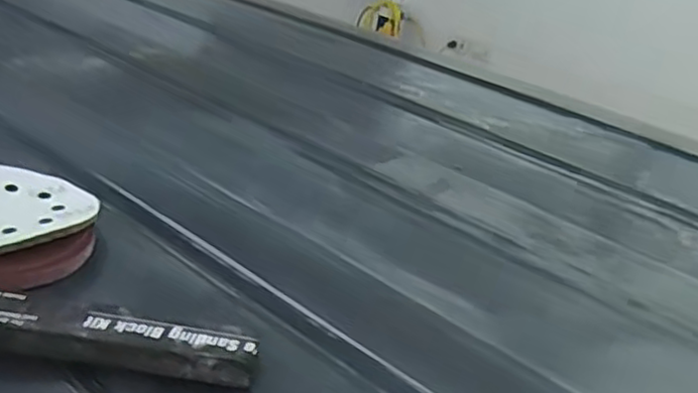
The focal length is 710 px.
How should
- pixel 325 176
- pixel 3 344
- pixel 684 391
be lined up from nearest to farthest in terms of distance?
pixel 3 344 < pixel 684 391 < pixel 325 176

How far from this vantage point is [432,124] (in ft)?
2.740

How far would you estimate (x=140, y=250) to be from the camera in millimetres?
484

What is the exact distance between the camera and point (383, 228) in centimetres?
58.8

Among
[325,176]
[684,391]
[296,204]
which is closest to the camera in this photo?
[684,391]

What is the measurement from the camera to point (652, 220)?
0.703m

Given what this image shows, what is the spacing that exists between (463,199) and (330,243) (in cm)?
16.2

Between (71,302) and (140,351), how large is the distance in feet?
0.193

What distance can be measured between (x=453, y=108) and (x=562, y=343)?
467mm

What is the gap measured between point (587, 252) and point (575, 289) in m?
0.066

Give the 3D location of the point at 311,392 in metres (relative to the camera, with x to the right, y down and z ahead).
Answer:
(-0.022, 0.111, 0.397)

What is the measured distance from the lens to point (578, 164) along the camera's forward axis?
2.649ft

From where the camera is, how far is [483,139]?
2.691ft

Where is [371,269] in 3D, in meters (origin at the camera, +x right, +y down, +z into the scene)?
(0.016, 0.054, 0.523)

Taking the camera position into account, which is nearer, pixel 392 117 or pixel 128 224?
pixel 128 224

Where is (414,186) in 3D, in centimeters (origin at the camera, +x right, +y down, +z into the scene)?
(5.8, -0.8, 66.6)

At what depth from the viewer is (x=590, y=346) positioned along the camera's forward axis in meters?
0.484

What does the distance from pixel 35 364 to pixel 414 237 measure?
12.16 inches

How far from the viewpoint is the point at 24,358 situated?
1.216 ft

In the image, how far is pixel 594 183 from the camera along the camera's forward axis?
75.7 centimetres

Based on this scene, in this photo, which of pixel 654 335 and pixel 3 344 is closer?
pixel 3 344

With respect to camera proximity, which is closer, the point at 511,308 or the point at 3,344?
the point at 3,344

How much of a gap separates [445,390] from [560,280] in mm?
171
